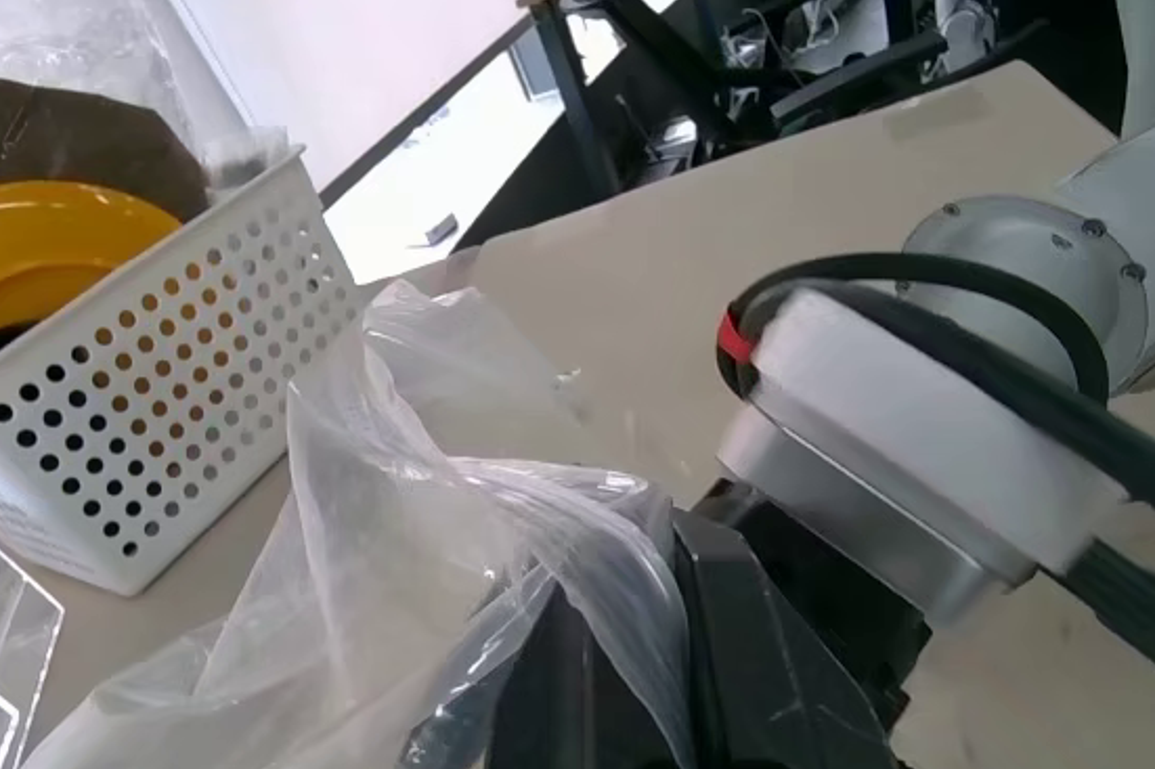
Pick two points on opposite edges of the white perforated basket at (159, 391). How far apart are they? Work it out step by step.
Physical size ≈ 13.5 cm
Endpoints: (91, 290), (233, 500)
Apparent size = √((233 - 91)² + (500 - 290)²) = 254 px
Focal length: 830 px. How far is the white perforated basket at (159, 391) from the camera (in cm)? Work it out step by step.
Depth = focal length × physical size / apparent size = 830 × 13.5 / 254 = 44.1 cm
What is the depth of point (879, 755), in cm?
6.4
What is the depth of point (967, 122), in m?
0.501
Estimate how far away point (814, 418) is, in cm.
12.9
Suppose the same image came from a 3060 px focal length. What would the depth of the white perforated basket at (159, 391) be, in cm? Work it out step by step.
Depth = focal length × physical size / apparent size = 3060 × 13.5 / 254 = 162.6 cm
